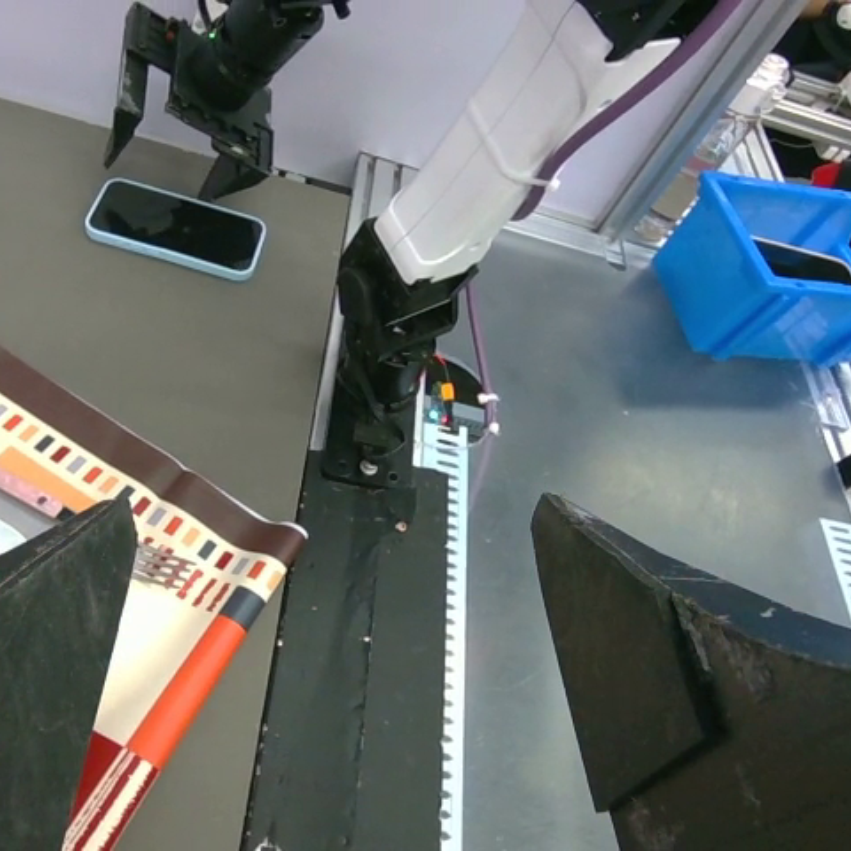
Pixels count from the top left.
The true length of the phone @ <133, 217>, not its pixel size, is 15 cm.
